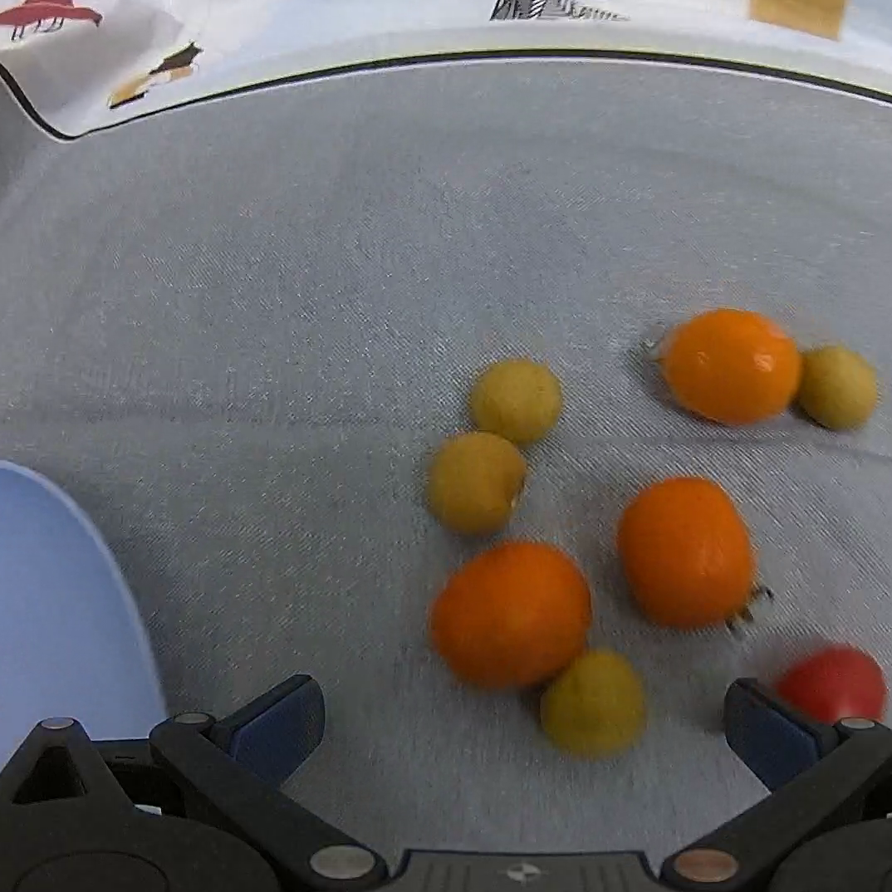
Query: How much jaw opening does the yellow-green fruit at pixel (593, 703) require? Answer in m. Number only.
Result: 0.026
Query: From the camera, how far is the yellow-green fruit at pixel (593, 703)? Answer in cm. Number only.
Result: 14.0
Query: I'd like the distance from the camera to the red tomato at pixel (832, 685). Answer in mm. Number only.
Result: 139
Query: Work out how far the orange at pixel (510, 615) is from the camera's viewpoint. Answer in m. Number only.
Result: 0.137
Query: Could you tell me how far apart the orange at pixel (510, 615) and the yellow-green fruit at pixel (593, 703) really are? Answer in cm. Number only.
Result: 2.9
